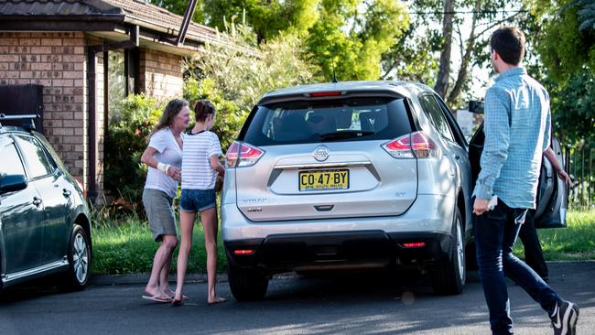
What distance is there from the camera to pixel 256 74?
77.7 feet

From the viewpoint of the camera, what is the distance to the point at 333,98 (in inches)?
374

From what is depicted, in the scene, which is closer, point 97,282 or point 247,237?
point 247,237

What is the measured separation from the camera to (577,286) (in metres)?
10.4

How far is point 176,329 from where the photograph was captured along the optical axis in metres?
8.59

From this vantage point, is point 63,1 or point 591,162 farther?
point 591,162

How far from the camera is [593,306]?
907cm

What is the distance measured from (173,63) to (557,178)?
12490 mm

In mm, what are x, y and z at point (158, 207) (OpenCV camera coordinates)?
(-1236, 355, 10414)

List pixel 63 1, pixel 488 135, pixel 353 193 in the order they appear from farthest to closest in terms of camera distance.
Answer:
1. pixel 63 1
2. pixel 353 193
3. pixel 488 135

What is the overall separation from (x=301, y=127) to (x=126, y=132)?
32.1 feet

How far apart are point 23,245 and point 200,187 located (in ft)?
5.63

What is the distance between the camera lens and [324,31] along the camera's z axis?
3869 centimetres

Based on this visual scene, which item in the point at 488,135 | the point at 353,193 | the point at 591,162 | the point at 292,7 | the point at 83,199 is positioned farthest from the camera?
the point at 292,7

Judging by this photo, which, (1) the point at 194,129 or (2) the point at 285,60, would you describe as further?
(2) the point at 285,60

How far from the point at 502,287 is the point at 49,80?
12.1 metres

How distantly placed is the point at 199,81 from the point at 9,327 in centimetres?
1439

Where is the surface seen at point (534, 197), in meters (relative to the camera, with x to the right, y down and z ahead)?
(1.43, 0.18, 7.07)

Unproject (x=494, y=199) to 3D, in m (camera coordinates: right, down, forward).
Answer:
(1.16, 0.19, 6.88)

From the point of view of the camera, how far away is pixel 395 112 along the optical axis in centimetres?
935

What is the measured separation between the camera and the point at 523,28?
164 feet

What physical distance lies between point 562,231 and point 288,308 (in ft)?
20.0

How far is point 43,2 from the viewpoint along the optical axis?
696 inches
